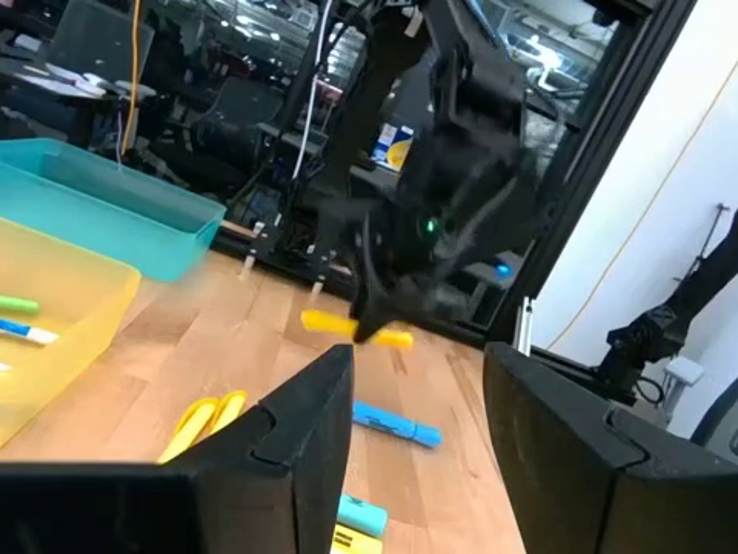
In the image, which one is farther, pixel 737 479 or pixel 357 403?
pixel 357 403

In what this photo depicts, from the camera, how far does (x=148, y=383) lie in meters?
0.395

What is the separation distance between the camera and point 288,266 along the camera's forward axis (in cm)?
74.9

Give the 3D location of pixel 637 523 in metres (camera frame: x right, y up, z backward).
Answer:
(0.029, -0.027, -0.053)

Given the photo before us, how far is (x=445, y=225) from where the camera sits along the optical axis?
377 mm

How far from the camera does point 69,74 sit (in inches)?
84.41

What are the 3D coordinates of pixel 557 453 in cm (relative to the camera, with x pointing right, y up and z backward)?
(2.7, -2.5, -7.0)

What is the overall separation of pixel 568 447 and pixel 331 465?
3.6cm

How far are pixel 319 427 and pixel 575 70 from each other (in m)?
3.816

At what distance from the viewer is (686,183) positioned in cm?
295.7

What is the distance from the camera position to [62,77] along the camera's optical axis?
199.2cm

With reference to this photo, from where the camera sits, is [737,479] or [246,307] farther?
[246,307]

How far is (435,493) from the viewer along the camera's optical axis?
1.359 feet

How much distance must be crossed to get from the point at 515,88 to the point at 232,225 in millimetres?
534

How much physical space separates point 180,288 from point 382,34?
0.384 meters

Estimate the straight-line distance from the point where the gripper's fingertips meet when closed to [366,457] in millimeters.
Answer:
340

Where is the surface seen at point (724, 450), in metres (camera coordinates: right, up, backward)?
(1.216, -0.591, -1.663)

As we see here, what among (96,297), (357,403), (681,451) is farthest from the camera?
(357,403)

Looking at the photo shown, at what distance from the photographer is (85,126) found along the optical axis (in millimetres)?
1930

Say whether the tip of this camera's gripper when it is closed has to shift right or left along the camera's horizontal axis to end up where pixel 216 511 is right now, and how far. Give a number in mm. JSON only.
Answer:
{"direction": "left", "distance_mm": 23}

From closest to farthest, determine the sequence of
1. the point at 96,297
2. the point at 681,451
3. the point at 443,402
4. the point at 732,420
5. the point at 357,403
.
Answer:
the point at 681,451 → the point at 96,297 → the point at 357,403 → the point at 443,402 → the point at 732,420

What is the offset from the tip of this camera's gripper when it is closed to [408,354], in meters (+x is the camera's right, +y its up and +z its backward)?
(0.042, -0.085, -0.563)

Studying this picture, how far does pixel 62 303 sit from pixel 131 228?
0.482 ft

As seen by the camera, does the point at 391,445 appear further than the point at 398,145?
No

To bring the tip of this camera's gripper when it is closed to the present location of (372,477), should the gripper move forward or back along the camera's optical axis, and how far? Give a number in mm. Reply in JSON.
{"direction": "forward", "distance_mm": 291}

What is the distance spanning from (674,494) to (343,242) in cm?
37.3

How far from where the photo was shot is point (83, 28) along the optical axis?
2653 mm
